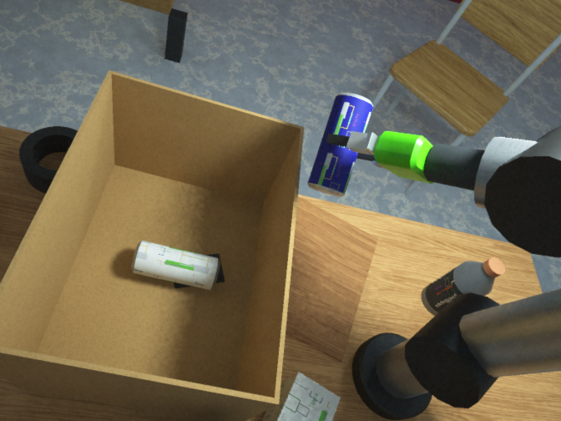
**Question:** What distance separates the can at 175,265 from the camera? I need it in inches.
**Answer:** about 25.7 inches

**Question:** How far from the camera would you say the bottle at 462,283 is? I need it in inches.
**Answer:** about 28.9 inches

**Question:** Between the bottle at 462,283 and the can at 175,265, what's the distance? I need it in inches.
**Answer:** about 18.9 inches

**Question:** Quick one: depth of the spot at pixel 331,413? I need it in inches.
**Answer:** about 22.5 inches

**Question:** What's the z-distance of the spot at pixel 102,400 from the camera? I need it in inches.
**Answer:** about 21.8 inches

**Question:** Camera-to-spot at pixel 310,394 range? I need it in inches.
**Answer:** about 22.7 inches

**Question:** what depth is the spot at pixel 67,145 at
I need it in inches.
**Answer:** about 29.4 inches

